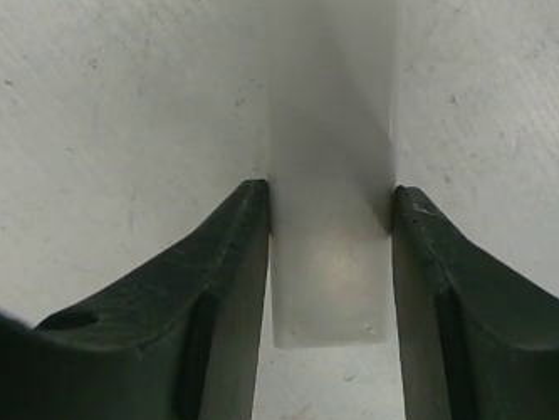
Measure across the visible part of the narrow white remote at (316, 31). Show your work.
Physical size ~ 2.7 cm
Edge pixels: (267, 31), (400, 31)
Apparent size = 400 - 267 = 133 px
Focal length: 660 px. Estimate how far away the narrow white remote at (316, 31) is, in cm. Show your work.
Distance = focal length * physical size / apparent size = 660 * 2.7 / 133 = 13.4 cm
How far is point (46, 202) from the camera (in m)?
0.174
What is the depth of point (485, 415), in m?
0.063
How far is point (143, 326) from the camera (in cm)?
7.1
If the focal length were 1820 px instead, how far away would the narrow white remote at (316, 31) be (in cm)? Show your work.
Distance = focal length * physical size / apparent size = 1820 * 2.7 / 133 = 36.9 cm
